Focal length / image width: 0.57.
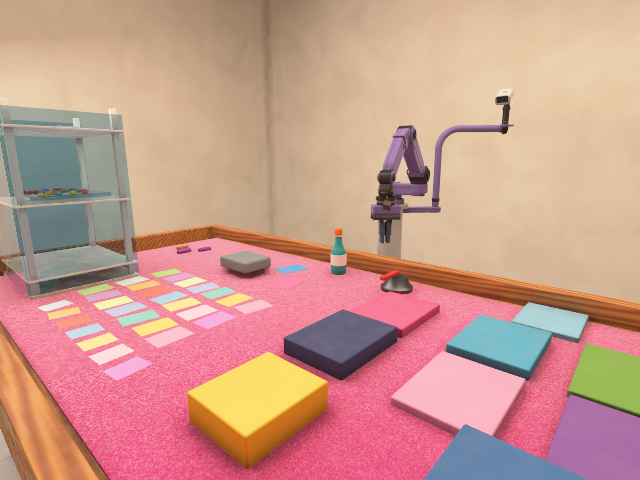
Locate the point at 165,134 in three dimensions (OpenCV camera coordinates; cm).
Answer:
(-136.4, -93.1, 328.3)

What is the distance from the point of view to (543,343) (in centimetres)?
83.7

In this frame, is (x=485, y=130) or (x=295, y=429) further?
(x=485, y=130)

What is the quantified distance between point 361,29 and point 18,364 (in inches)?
131.76

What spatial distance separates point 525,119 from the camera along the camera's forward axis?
8.151 feet

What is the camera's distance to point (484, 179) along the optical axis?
271.8 cm

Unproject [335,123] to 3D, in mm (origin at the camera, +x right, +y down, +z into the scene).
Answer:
(147, -1106, 3530)

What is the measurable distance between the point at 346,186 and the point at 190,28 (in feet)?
6.521

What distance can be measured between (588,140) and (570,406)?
2.234 meters

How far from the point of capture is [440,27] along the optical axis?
2.753 metres

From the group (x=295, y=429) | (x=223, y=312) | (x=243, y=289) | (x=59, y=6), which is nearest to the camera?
(x=295, y=429)

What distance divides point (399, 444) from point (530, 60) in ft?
8.753

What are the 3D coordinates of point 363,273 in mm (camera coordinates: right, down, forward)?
(170, 131, 1449)

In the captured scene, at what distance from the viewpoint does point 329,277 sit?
1.402 m

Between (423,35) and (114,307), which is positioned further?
(423,35)

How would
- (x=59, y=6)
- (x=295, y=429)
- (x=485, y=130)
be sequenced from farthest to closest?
(x=59, y=6), (x=485, y=130), (x=295, y=429)

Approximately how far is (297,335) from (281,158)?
3.450 metres

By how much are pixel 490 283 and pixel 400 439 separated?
2.469ft

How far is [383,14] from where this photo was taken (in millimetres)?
3034

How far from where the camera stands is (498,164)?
2.639 m

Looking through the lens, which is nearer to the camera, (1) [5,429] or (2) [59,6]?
(1) [5,429]

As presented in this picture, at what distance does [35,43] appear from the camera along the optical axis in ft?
8.321

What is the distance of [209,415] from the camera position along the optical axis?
1.896ft
